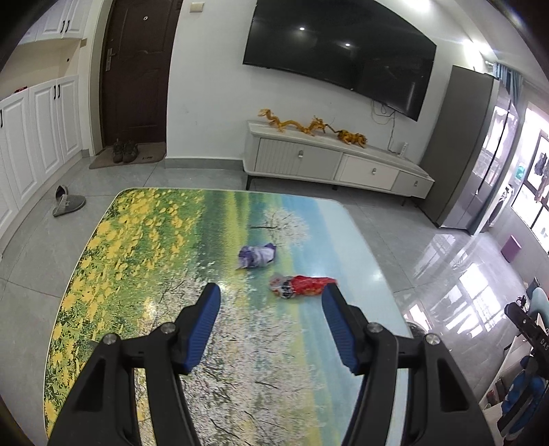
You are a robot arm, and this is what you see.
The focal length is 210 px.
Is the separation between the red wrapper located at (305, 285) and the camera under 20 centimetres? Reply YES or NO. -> NO
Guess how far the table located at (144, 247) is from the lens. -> Looks like 32.3 centimetres.
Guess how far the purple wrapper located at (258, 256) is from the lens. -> About 32.3 centimetres from the camera.
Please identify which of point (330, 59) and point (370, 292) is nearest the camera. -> That would be point (370, 292).
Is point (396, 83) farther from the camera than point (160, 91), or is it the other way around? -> point (160, 91)
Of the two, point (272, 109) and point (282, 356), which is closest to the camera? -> It's point (282, 356).
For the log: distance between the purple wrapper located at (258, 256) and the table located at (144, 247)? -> It's about 20.4 centimetres.
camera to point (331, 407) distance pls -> Looks like 18.7 centimetres.
